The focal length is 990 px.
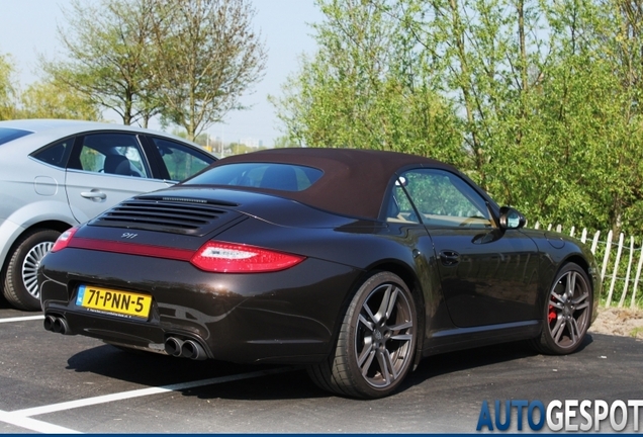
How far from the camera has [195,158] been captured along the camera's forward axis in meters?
9.84

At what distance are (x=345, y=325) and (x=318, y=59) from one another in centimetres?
1250

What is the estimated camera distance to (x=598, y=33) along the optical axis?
14.9 m

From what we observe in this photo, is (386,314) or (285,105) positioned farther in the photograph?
(285,105)

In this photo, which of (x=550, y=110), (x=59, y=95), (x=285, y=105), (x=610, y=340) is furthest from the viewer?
(x=59, y=95)

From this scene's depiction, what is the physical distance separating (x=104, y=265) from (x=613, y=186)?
10425mm

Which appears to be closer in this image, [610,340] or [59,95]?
[610,340]

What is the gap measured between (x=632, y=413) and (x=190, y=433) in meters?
2.51

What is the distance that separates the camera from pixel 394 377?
5688mm

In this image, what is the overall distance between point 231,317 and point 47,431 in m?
1.03

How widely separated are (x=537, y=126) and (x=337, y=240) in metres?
9.12

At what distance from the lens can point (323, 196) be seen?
5773mm

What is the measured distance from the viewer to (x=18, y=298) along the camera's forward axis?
336 inches

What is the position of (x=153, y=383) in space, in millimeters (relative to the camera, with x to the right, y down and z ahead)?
(-988, 970, 5785)

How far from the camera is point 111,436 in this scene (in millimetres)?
4543

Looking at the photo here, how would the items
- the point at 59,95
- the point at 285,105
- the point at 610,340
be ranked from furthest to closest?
the point at 59,95
the point at 285,105
the point at 610,340

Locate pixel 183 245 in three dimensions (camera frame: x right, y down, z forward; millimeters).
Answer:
(-721, 140, 5148)

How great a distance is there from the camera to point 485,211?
690cm

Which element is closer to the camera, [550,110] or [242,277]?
[242,277]

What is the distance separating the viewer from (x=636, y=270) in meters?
13.9

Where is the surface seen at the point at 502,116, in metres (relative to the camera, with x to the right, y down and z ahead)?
(2.65, -1.49, 14.41)

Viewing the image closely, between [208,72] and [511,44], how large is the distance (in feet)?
76.0

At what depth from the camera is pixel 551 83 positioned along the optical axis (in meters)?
14.3
